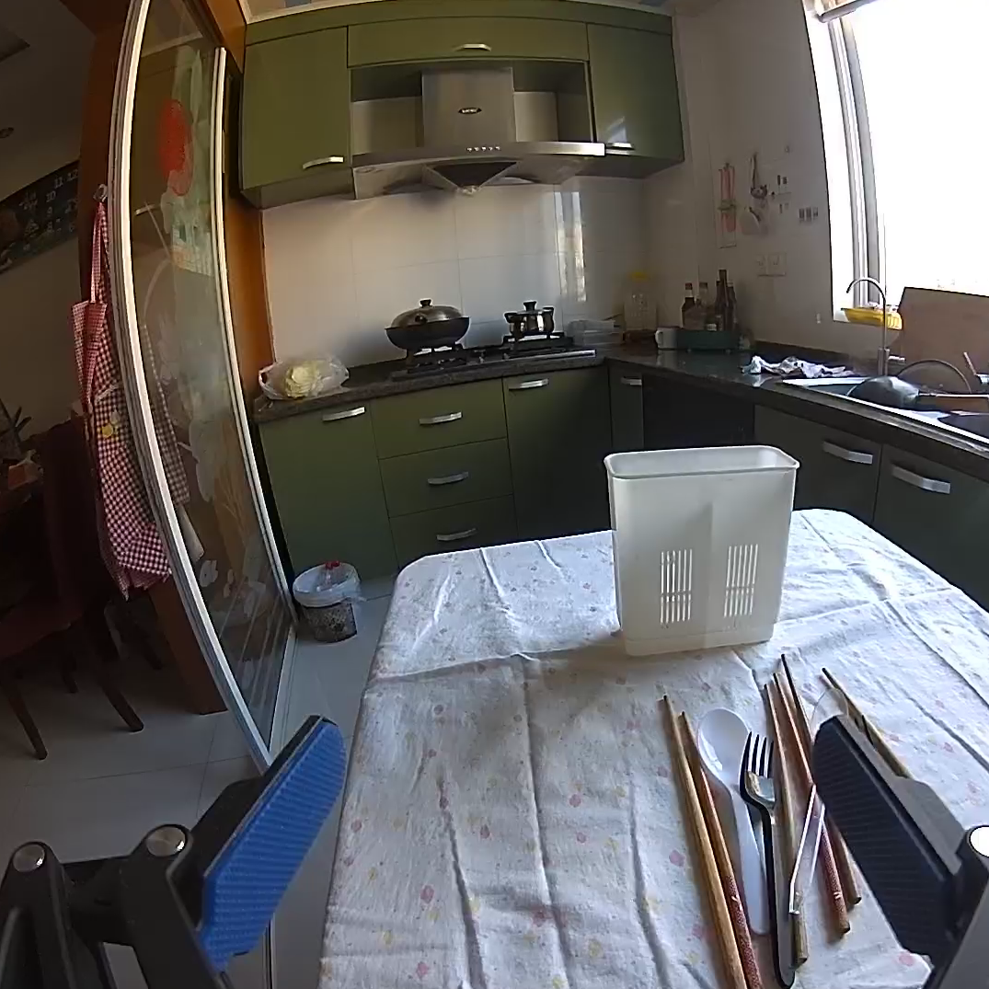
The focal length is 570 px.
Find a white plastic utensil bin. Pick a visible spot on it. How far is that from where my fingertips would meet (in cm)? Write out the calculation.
Where the fingertips would meet: pixel (576, 713), depth: about 13.1 cm
White plastic utensil bin: pixel (702, 522), depth: about 41.0 cm
Forward = object depth - fingertip depth = 41.0 - 13.1 = 27.9 cm
Right of the fingertips: about 9.2 cm
Down from the fingertips: about -6.7 cm
Distance = sqrt(forward^2 + right^2 + down^2) = sqrt(27.9^2 + 9.2^2 + (-6.7)^2) = 30.1 cm
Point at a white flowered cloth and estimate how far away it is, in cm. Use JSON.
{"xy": [518, 953], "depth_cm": 23.6}
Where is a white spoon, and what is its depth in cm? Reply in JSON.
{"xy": [722, 733], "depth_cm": 36.9}
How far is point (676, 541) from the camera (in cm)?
41.6
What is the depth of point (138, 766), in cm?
121.3
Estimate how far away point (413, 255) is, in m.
2.061
